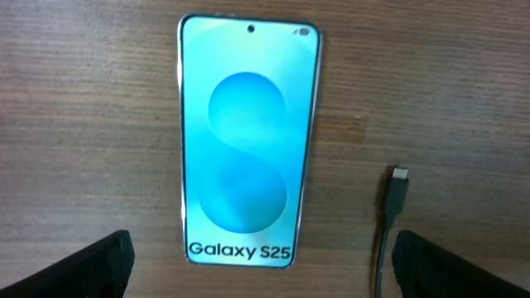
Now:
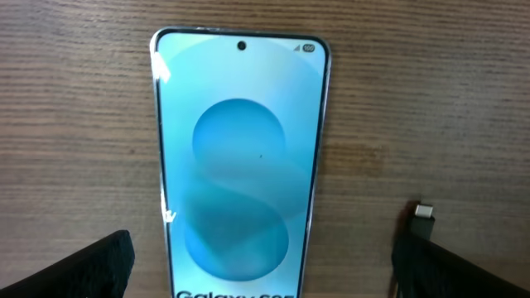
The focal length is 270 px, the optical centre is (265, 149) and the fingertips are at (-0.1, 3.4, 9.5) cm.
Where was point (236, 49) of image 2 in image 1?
[246, 31]
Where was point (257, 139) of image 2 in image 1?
[262, 107]
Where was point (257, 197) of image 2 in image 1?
[261, 157]
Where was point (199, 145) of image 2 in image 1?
[215, 111]
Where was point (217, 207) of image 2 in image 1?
[227, 166]
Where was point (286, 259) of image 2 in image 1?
[284, 213]
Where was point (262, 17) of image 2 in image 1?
[268, 7]
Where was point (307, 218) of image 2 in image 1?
[302, 176]
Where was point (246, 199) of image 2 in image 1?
[252, 159]
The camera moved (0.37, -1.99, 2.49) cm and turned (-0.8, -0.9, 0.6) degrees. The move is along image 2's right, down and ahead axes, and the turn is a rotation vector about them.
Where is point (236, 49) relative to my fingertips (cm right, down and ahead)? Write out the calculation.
Same point in image 1: (246, 31)
Lens distortion: small
Corrected for the turn = (246, 31) rotated by (0.8, 0.9, -0.6) degrees = (249, 27)
Parallax in y = 27 − 49 = -22 px
Pixels from centre = 27 − 149 = -122 px
Depth = (focal length × move down − pixels from centre × move ahead) ÷ parallax = (270 × (-1.99) − (-122) × 2.49) ÷ (-22) = (-537.3 − (-303.78)) ÷ (-22) = -233.52 ÷ (-22) = 10.6 cm
Right of the camera = (x − centre x) × depth ÷ focal length = (236 − 265) × 10.6 ÷ 270 = -1.1 cm
Down from the camera = (y − centre y) × depth ÷ focal length = (49 − 149) × 10.6 ÷ 270 = -3.9 cm
Offset = (right, down, depth) − fingertips = (-1.1, -3.9, 10.6) − (-0.1, 3.4, 9.5) = (-1.0, -7.3, 1.1) cm
Between the fingers? no
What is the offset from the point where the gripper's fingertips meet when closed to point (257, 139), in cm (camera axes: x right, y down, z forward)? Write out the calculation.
Same point in image 1: (262, 107)
Lens distortion: small
Corrected for the turn = (262, 107) rotated by (0.8, 0.9, -0.6) degrees = (266, 103)
Parallax in y = 103 − 139 = -36 px
Pixels from centre = 103 − 149 = -46 px
Depth = (focal length × move down − pixels from centre × move ahead) ÷ parallax = (270 × (-1.99) − (-46) × 2.49) ÷ (-36) = (-537.3 − (-114.54)) ÷ (-36) = -422.76 ÷ (-36) = 11.7 cm
Right of the camera = (x − centre x) × depth ÷ focal length = (257 − 265) × 11.7 ÷ 270 = -0.3 cm
Down from the camera = (y − centre y) × depth ÷ focal length = (139 − 149) × 11.7 ÷ 270 = -0.4 cm
Offset = (right, down, depth) − fingertips = (-0.3, -0.4, 11.7) − (-0.1, 3.4, 9.5) = (-0.2, -3.8, 2.2) cm
Between the fingers? no
